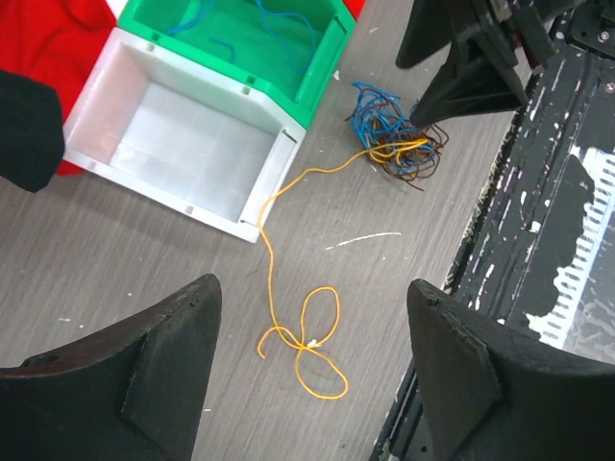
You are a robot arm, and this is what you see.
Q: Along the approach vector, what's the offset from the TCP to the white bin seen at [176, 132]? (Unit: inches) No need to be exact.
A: about 11 inches
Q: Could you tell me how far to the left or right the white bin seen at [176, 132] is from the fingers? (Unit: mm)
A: left: 143 millimetres
